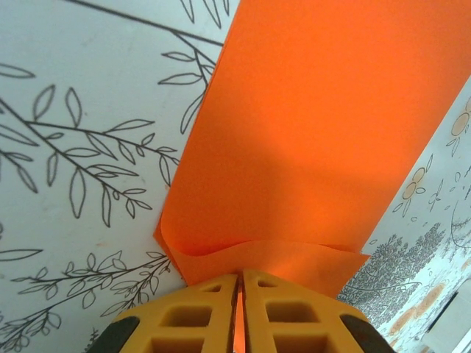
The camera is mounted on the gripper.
Along the gripper's pointing direction, would the orange paper near x=329, y=95 lie beyond a 2.4 cm advance? Yes or no?

no

So if I just push forward from here, do I pass within 3.2 cm of the orange paper near x=329, y=95? Yes or no?

no

